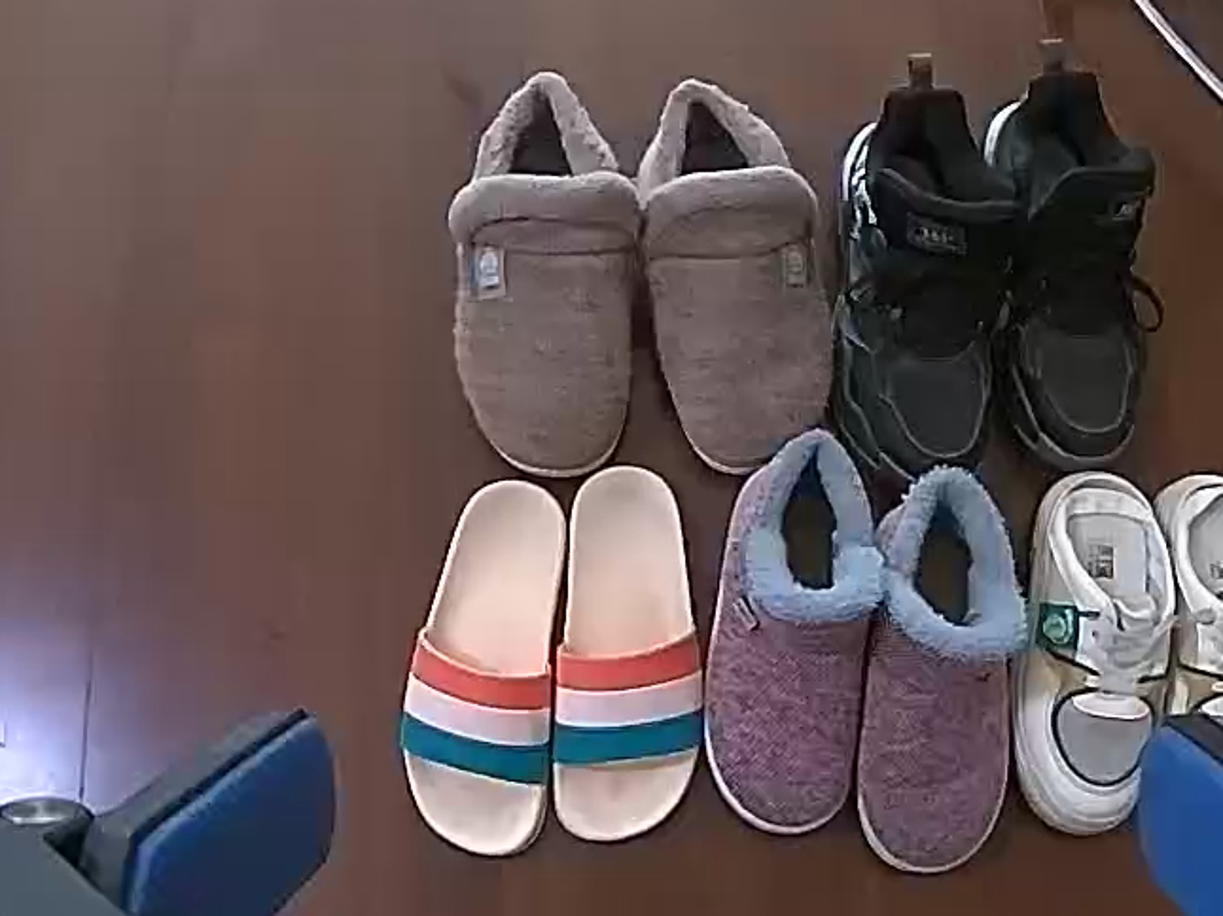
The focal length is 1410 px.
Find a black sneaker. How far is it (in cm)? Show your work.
Location: (1072, 351)
Endpoints: (1065, 68), (1088, 468)
Apparent size = sqrt((1088 - 1065)**2 + (468 - 68)**2) = 401 px
Real size ~ 27.7 cm
Distance from the camera = focal length * real size / apparent size = 1410 * 27.7 / 401 = 97.4 cm
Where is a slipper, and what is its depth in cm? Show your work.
Location: (481, 657)
Endpoints: (468, 849), (493, 483)
Apparent size = sqrt((493 - 468)**2 + (849 - 483)**2) = 367 px
Real size ~ 24.1 cm
Distance from the camera = focal length * real size / apparent size = 1410 * 24.1 / 367 = 92.6 cm
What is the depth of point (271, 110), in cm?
103.4
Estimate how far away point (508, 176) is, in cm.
90.5
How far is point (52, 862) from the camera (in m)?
0.087
